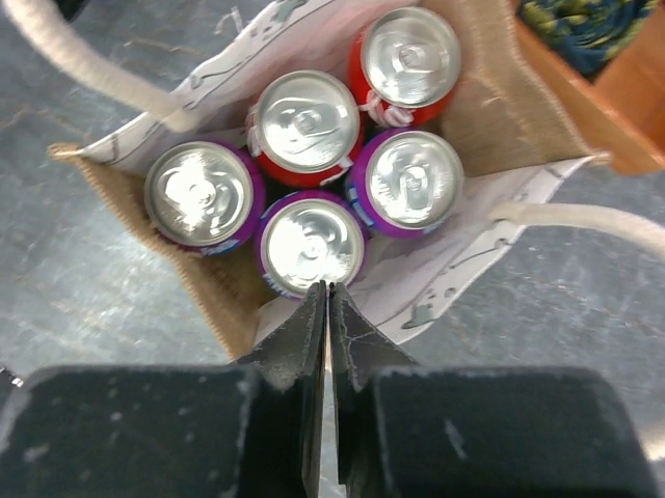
pixel (141, 70) distance to camera (centimeters): 31
d_depth(pixel (338, 70), pixel (436, 293)) (centimeters): 3
the bag seen at (488, 99) z distance from camera (centimeters): 21
pixel (338, 70) / the bag seen at (488, 99) distance (centimeters): 9
extra depth of pixel (628, 365) over pixel (260, 113) (centimeters): 16
